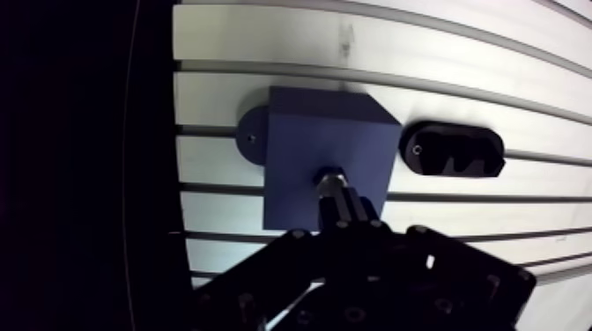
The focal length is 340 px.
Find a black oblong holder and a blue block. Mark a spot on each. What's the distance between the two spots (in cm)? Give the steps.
Black oblong holder: at (447, 150), depth ≈ 23.3 cm
Blue block: at (331, 128), depth ≈ 18.0 cm
Gap across the image ≈ 9.7 cm
Depth gap = 23.3 − 18.0 = 5.3 cm
Straight-line distance = √(gap across the image² + depth gap²) = √(9.7² + 5.3²) = 11.1 cm
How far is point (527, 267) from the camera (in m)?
0.35
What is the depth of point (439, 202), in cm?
29.0
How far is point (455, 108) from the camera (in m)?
0.25
